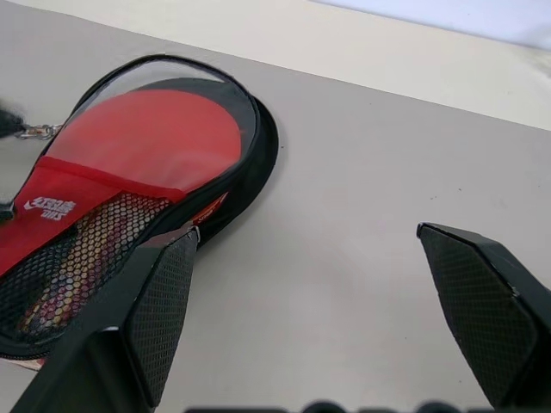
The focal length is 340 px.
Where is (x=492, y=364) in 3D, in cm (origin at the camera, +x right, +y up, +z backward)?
(4.6, -3.3, -7.0)

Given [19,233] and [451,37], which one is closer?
[19,233]

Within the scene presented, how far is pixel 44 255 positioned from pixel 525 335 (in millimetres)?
239

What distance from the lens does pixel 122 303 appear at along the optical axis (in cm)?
6.2

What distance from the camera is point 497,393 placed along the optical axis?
0.225 feet

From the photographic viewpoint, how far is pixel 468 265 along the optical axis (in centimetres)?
7.9

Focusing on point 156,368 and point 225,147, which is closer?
point 156,368

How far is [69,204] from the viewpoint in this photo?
0.758ft

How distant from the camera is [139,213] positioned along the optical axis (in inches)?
9.14

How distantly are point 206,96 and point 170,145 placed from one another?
0.08m

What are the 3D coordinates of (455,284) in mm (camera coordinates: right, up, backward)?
(46, -20, -85)

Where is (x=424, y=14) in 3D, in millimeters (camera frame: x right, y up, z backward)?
(235, 295, -515)

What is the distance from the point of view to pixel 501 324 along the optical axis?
67 millimetres

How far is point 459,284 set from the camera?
83 millimetres

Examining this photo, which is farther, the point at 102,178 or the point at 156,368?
the point at 102,178

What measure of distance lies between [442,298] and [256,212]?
19.1cm

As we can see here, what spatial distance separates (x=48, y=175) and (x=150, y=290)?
233mm

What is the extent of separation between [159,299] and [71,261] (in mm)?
170

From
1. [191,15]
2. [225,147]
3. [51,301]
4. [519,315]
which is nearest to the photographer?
[519,315]

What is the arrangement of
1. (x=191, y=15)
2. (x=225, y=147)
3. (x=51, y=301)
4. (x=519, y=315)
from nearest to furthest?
1. (x=519, y=315)
2. (x=51, y=301)
3. (x=225, y=147)
4. (x=191, y=15)

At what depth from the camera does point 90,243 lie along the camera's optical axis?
21.7 cm

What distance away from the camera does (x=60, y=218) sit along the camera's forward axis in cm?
22.3

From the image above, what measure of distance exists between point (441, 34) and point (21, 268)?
58.1 cm
